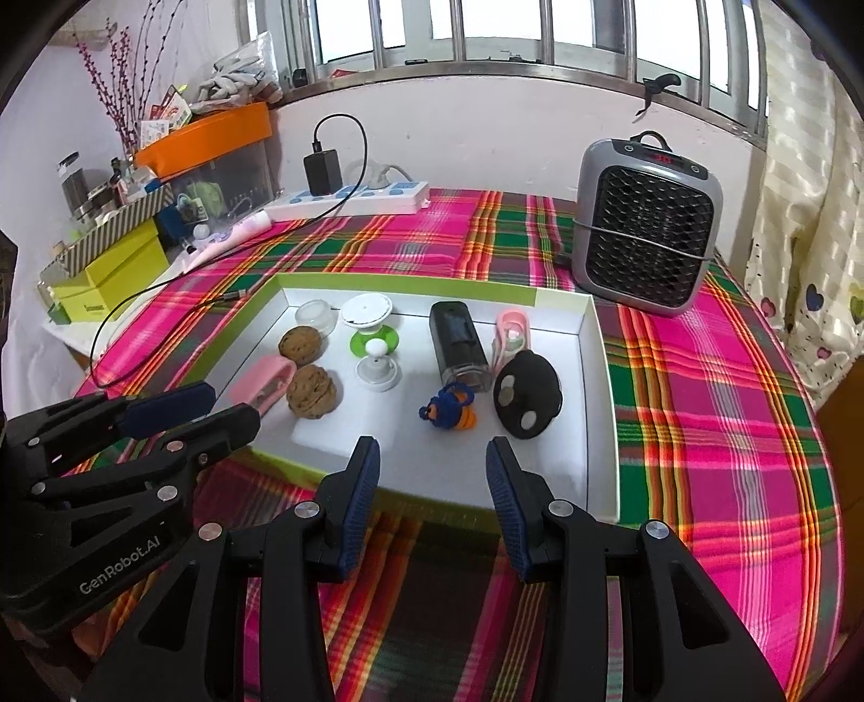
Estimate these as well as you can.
<question>Is the horizontal gap from the pink clip to the right edge bigger than half the image width?</question>
<answer>yes</answer>
<question>If an outpainting tool extended the scene outward past the grey fan heater, away from the blue knitted toy, which border would grow, right or left?</question>
<answer>right</answer>
<question>Held up as a printed transparency and seen from its reverse side, which side of the white knob would the grey fan heater be on, right or left?</question>
<answer>left</answer>
<question>If someone pokes the right side of the blue knitted toy from the camera's perspective, does it slide farther or closer with respect to the pink clip?</question>
<answer>closer</answer>
<question>In a per-half count of items, which half's total, left or right, does the orange-lidded bin at (211, 135) add to?</question>
<answer>left</answer>
